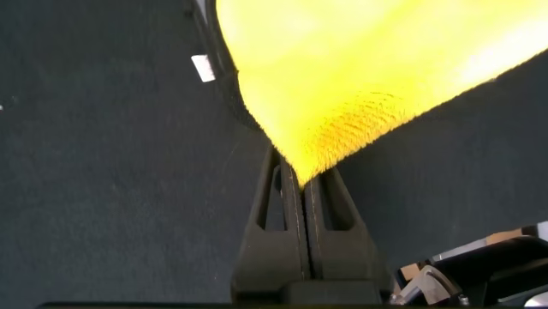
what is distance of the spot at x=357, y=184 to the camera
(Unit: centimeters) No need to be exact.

28 centimeters.

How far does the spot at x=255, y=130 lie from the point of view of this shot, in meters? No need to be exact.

0.26 meters.

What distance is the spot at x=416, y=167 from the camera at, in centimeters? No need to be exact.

28 centimeters.

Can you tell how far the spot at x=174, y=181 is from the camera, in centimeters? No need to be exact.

26 centimeters.

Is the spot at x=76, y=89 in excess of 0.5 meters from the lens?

No.

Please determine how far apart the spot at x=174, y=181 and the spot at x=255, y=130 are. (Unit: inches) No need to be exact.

4 inches.

